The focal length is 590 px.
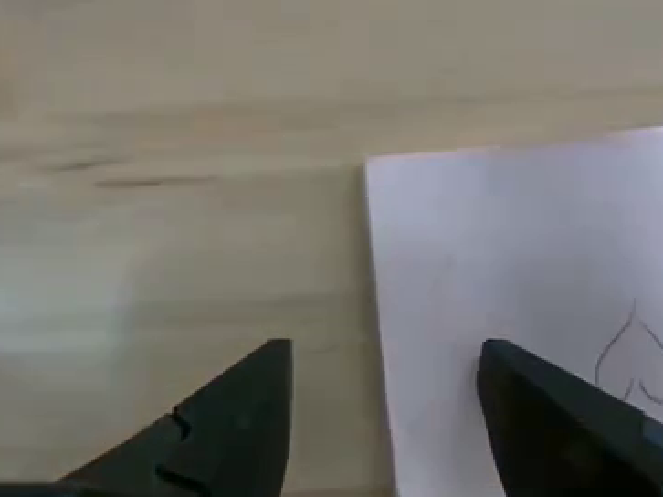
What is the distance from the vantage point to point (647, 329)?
0.373 feet

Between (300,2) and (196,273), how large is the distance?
57mm

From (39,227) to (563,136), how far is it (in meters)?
0.105

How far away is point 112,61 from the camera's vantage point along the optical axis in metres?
0.119

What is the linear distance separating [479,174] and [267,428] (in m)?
0.063

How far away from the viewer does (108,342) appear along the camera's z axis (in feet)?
0.395

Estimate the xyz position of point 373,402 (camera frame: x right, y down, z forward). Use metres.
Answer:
(0.008, 0.031, 0.117)

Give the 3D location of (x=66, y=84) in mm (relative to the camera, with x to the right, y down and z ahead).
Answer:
(-53, -32, 119)

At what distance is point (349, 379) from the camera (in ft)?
0.384

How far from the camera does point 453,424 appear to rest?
0.383 feet

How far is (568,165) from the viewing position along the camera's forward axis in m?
0.113

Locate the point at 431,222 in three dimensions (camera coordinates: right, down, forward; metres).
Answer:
(0.019, -0.005, 0.115)

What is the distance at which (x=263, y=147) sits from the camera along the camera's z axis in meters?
0.118

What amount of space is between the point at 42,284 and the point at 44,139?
2.9 cm

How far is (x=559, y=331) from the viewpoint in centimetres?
11.5

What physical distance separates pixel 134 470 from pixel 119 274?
0.217 feet

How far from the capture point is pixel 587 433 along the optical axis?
0.223 feet

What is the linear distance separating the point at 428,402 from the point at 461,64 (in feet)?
0.219
